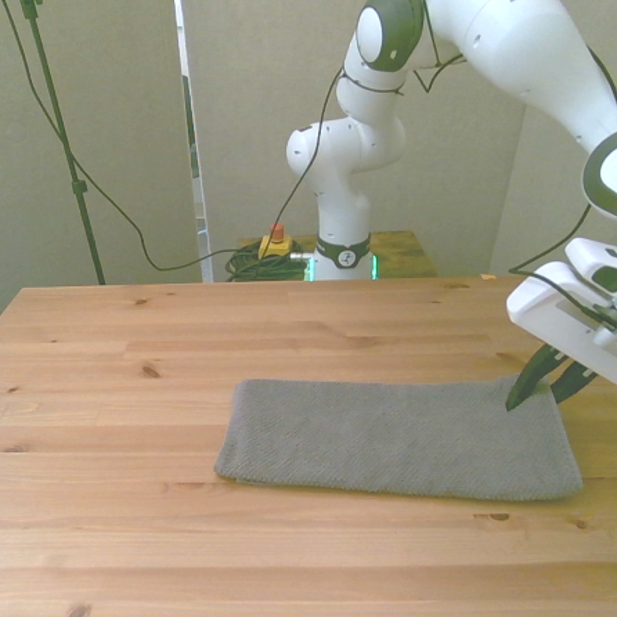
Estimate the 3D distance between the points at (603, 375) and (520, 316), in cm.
12.4
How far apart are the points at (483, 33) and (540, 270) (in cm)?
29.2
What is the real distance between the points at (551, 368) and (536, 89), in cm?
33.4
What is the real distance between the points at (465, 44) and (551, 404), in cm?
44.9
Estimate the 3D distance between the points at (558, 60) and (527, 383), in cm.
37.3
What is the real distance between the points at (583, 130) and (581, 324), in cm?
26.2
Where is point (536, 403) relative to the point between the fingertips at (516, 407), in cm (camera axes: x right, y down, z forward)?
1.9, -0.6, -0.9
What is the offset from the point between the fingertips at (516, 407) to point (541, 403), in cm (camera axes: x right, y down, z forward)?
2.1, -0.8, -1.8
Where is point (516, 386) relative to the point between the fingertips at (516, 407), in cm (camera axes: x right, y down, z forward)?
-0.9, -2.7, -1.9
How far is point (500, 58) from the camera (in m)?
0.625
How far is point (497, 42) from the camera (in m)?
0.617
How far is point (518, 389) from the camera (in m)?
0.622
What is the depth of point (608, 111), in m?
0.636
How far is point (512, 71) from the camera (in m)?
0.628
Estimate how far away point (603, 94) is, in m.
0.636
